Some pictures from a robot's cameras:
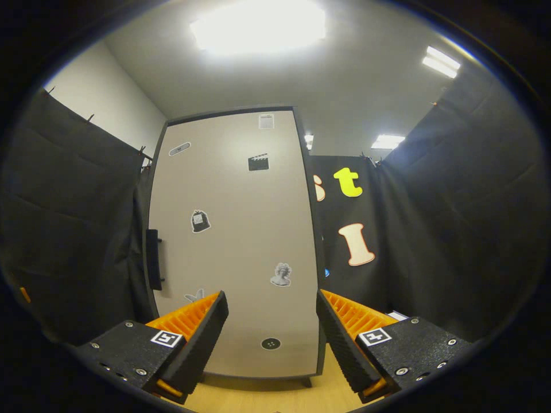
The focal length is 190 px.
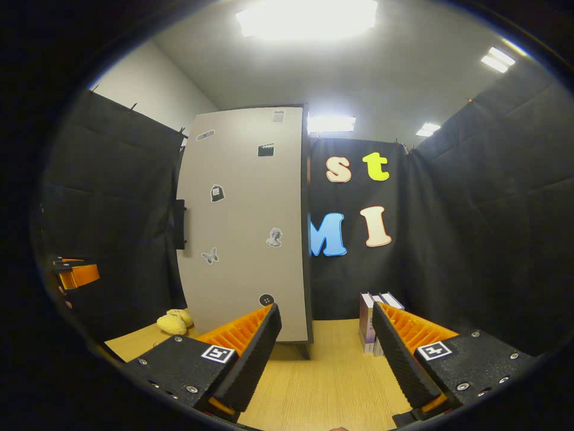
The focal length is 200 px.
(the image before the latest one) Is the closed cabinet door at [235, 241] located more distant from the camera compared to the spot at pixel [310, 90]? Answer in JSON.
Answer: {"estimate": false}
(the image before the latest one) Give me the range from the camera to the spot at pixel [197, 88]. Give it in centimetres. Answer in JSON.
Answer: {"estimate_cm": 163.7}
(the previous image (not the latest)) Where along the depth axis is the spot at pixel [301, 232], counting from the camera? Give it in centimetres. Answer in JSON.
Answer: {"estimate_cm": 36.4}
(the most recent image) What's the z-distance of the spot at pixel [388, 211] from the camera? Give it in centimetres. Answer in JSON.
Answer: {"estimate_cm": 113.2}
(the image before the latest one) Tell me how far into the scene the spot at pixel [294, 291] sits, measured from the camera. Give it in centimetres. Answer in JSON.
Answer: {"estimate_cm": 33.4}
